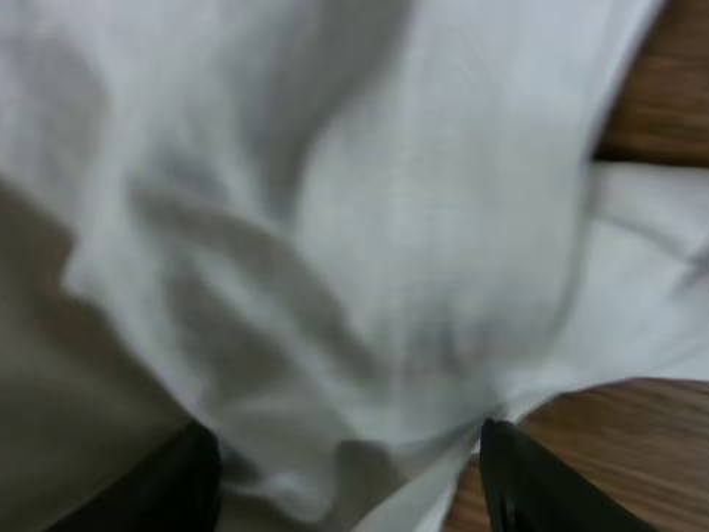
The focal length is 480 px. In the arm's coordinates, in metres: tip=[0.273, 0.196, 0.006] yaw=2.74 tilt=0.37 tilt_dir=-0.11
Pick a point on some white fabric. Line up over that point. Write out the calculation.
White fabric: pixel (367, 265)
Spot straight below the gripper: (375, 406)
Gap right in the image ≈ -0.003 m
Gap up in the image ≈ 0.032 m
Image right, in the arm's axes = (cos(yaw), sin(yaw)) = (cos(2.74), sin(2.74)) = (-0.920, 0.391)
Image up, in the arm's axes = (-sin(yaw), cos(yaw)) = (-0.391, -0.920)
Move = gap right × image right + gap up × image up = -0.003 × (-0.920, 0.391) + 0.032 × (-0.391, -0.920) = (-0.010, -0.031) m
Goal = tip + move = (0.273, 0.196) + (-0.010, -0.031) = (0.263, 0.165) m
Distance to move = √((-0.010)² + (-0.031)²) = 0.033 m
Lined up to begin with (within 0.02 m)? 0.033 ≥ 0.02, so no
